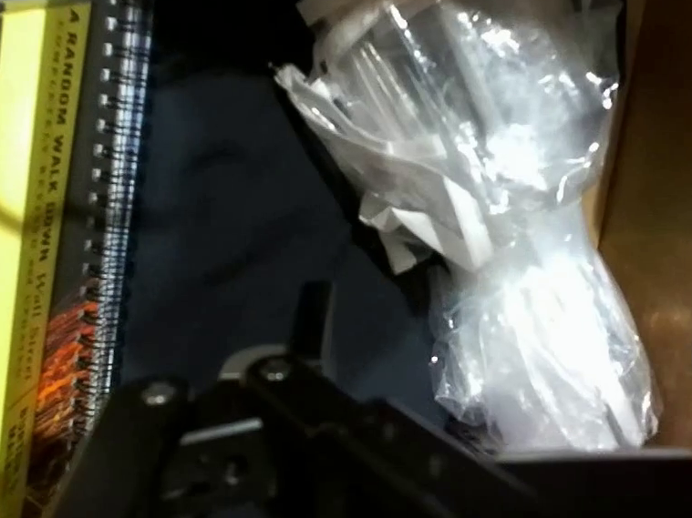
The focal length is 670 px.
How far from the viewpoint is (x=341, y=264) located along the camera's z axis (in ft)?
0.874

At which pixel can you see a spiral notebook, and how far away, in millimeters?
(114, 142), 241 millimeters

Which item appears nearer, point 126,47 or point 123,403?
point 123,403

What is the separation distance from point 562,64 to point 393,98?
0.061 meters

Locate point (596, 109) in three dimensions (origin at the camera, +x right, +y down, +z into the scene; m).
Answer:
(0.091, -0.054, 0.234)

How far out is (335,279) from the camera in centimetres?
26.6

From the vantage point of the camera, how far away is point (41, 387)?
246 mm

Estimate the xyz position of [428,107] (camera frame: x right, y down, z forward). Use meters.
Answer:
(0.029, -0.053, 0.231)

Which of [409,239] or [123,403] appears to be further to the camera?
[409,239]

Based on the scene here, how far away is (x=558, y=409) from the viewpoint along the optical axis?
9.87 inches

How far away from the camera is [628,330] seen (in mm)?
253

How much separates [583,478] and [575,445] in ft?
0.580

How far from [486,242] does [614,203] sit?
4.01 inches

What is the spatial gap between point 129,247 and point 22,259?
0.124 feet

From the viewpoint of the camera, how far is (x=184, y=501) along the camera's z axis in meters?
0.107

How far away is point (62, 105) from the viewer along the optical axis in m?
0.223

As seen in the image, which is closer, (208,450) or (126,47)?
(208,450)

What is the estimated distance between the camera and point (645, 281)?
27.8 cm
